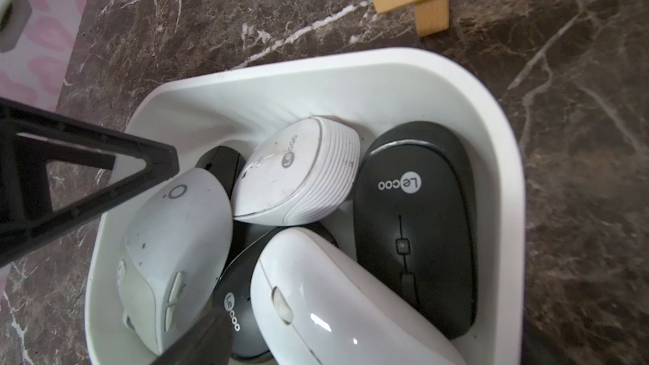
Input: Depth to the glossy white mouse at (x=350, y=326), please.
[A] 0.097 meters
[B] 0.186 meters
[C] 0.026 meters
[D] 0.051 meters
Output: [A]
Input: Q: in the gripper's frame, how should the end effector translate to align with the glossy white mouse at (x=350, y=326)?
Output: left by 0.003 meters and down by 0.002 meters
